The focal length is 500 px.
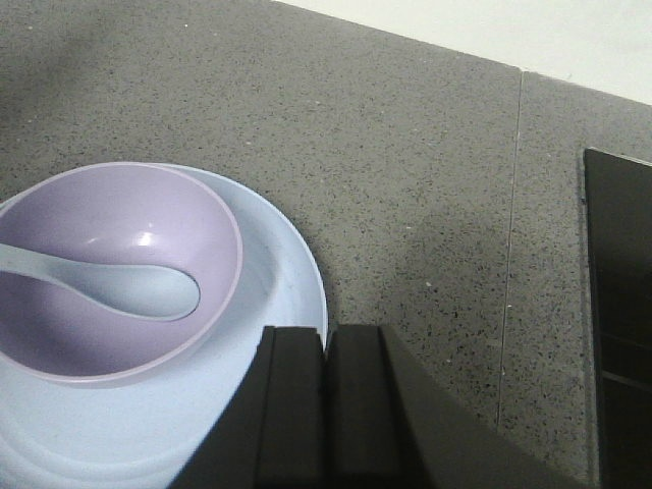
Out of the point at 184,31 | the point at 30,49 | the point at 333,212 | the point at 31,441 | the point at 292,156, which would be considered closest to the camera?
the point at 31,441

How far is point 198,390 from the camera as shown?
0.912ft

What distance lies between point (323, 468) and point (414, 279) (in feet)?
0.934

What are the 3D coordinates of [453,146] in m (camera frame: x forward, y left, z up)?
(0.442, -0.111, 0.071)

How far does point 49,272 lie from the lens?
26.7 cm

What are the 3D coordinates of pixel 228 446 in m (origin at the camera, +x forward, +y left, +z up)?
(0.073, 0.014, -0.032)

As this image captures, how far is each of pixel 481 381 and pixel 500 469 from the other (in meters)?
0.263

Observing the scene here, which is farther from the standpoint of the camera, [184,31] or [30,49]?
[184,31]

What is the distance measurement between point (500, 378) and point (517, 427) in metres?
0.029

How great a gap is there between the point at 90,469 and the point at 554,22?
521 mm

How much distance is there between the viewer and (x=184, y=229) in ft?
1.043

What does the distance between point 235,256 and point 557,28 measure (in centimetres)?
40.7

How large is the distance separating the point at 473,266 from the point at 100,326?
0.249m

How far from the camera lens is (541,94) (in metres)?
0.508

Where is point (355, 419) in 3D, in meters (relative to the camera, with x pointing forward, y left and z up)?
(0.085, -0.005, -0.032)

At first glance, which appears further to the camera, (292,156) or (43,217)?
(292,156)

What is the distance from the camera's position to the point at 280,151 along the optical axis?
410 millimetres

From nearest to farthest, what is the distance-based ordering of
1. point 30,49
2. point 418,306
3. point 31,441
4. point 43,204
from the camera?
point 31,441, point 43,204, point 418,306, point 30,49

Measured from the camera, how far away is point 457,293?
1.142ft

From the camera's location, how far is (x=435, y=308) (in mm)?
339

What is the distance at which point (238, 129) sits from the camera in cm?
41.8

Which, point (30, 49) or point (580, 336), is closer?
point (580, 336)

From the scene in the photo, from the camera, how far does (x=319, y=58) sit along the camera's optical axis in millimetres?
496
